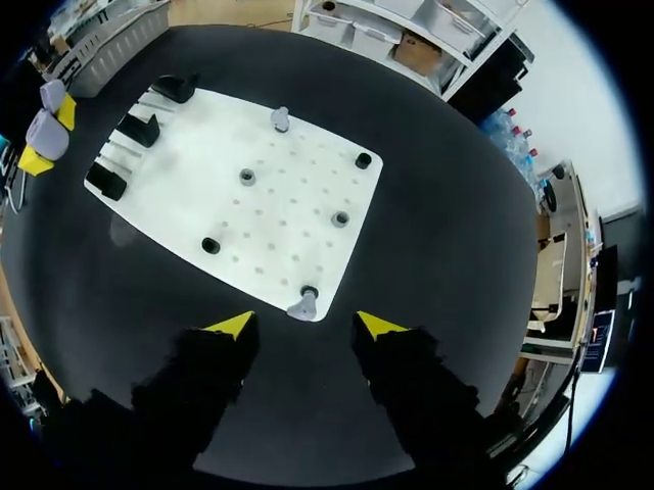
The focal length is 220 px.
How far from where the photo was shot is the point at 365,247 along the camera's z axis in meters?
0.179

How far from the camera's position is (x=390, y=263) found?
181mm

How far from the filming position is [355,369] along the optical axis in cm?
16.1

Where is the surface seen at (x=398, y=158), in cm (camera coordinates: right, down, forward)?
(8.7, -8.2, 20.1)

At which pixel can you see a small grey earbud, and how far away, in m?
[304, 303], 0.126 m

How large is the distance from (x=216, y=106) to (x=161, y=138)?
6.3 cm

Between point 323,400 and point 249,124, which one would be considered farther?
point 249,124

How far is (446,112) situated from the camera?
236mm

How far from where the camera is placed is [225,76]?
187 mm

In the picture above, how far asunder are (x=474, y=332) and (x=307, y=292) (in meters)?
0.216

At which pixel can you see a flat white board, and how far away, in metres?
[276,209], 0.165 metres

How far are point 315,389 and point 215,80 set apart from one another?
1.114 feet

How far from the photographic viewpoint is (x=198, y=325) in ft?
0.482

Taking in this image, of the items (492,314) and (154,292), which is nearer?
(154,292)

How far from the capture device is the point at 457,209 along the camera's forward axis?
20.5 centimetres

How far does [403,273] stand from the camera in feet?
0.595

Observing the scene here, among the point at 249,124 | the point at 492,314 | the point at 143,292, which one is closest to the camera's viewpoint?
the point at 143,292

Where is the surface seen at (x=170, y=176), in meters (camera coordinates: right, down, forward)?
(-0.126, -0.055, 0.154)

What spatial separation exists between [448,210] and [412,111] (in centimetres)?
13.4
